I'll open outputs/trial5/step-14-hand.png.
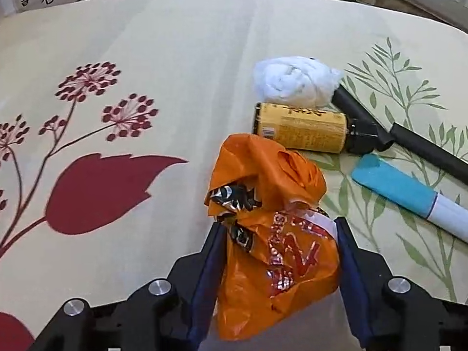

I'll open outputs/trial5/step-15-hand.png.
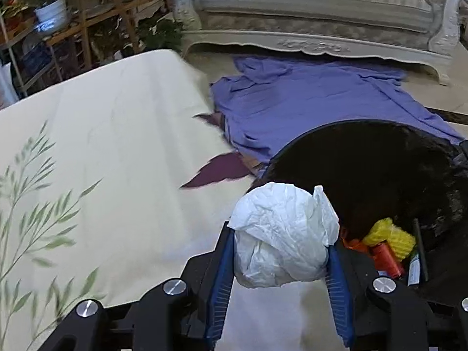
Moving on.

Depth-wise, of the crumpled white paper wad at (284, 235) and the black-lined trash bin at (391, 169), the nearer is the crumpled white paper wad.
